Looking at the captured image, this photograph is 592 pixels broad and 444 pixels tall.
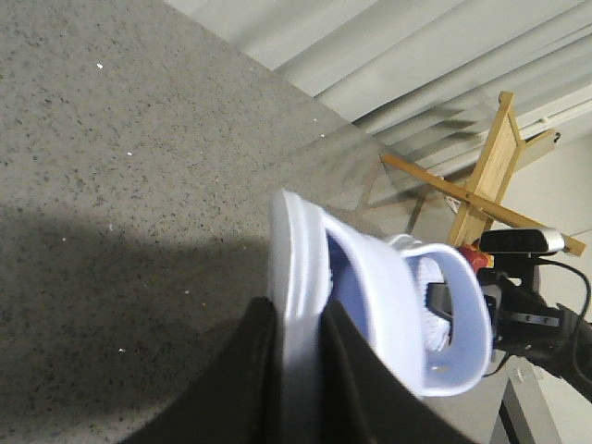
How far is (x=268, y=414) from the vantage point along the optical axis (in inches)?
3.68

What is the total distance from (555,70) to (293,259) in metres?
1.127

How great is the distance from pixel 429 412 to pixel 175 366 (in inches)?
9.77

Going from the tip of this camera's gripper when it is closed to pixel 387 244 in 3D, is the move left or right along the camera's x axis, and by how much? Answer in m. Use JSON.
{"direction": "right", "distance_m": 0.041}

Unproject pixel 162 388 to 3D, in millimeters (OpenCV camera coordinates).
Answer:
(-80, 110, 274)

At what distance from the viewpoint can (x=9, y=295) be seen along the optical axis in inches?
8.65

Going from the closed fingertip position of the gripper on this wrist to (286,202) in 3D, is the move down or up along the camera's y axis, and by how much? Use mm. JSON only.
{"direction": "up", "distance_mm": 34}

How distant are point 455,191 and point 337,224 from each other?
2.764 ft

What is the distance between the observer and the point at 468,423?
0.800 metres

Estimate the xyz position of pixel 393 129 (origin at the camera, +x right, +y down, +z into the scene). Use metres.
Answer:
(0.220, -0.167, 1.034)

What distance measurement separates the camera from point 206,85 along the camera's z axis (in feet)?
1.500

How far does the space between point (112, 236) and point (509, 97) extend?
920 millimetres

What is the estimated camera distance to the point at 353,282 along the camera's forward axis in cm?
17.6

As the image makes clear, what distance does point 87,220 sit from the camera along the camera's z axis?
0.274 m

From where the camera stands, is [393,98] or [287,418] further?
[393,98]

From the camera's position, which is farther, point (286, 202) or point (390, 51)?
point (390, 51)

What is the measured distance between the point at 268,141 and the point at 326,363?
45.3 cm

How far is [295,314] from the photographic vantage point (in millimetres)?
106

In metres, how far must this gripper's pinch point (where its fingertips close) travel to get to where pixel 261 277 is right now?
0.299

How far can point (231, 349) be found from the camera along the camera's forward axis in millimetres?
86

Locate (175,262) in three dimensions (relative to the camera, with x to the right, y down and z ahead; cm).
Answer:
(-8.6, 4.1, 32.4)

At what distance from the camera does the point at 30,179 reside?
25.2 centimetres

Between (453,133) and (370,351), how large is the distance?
47.30 inches

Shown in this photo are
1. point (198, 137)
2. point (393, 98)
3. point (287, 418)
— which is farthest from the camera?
point (393, 98)

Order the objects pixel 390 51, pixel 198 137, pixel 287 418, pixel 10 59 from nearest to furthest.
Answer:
pixel 287 418, pixel 10 59, pixel 198 137, pixel 390 51

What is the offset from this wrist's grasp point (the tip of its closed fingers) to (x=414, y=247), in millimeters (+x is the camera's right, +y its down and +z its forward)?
(62, -10, 123)

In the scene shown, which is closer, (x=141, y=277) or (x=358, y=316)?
(x=358, y=316)
